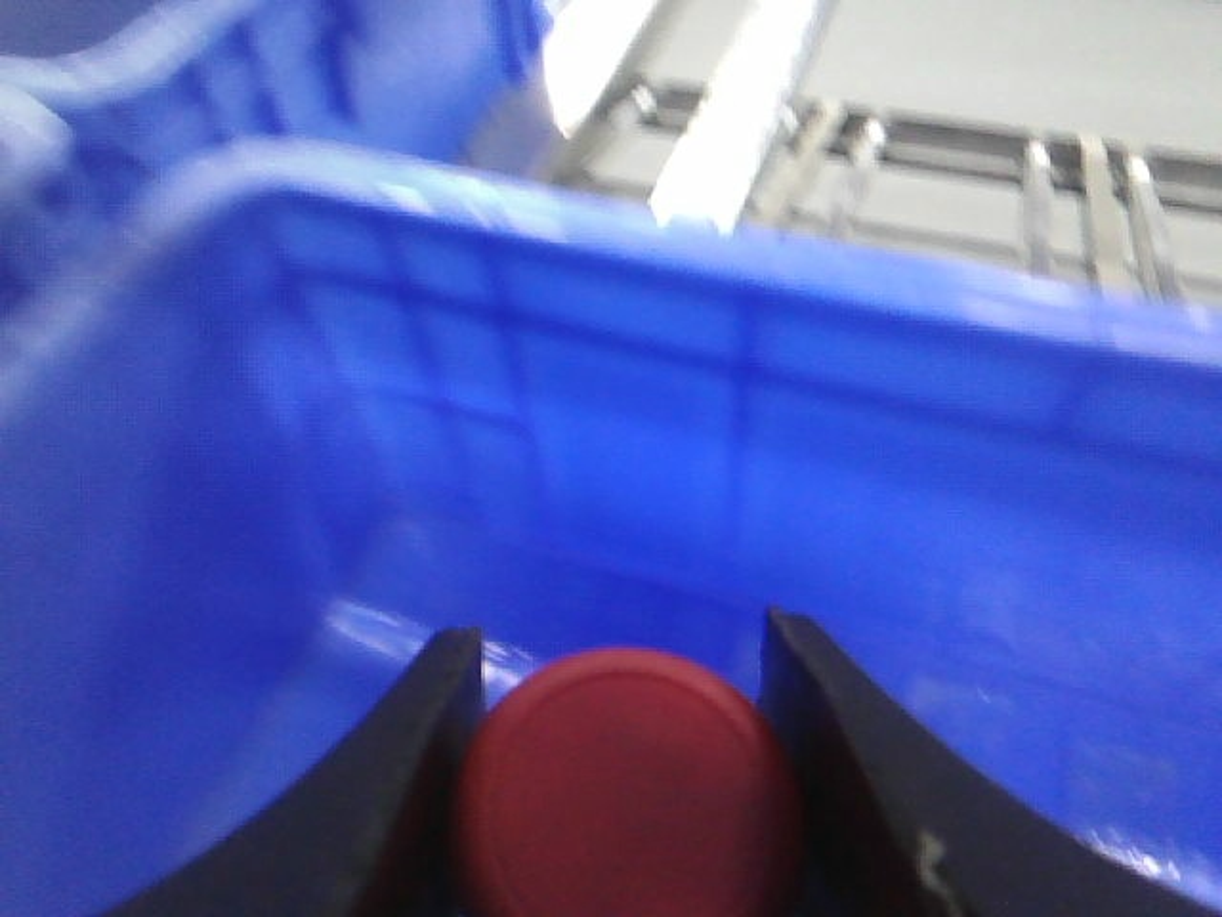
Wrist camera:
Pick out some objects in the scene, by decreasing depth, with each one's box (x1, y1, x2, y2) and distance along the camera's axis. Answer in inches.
- blue plastic bin: [0, 141, 1222, 917]; 11.5 in
- blue plastic bin: [0, 0, 546, 309]; 11.5 in

